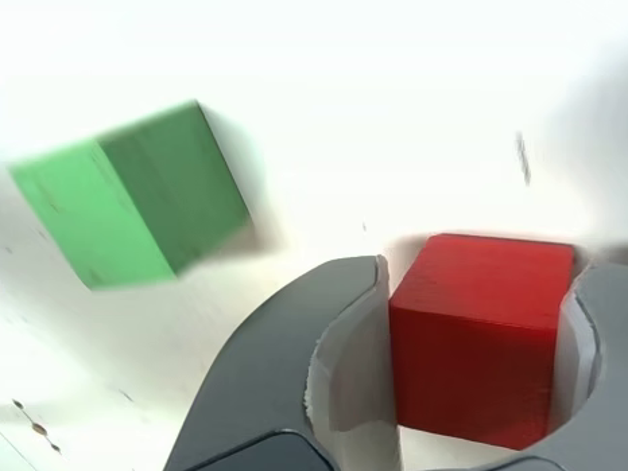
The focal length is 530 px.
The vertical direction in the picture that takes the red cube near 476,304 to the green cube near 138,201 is up.
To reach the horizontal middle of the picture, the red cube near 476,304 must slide left.
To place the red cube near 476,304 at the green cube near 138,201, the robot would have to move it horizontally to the left in the image.
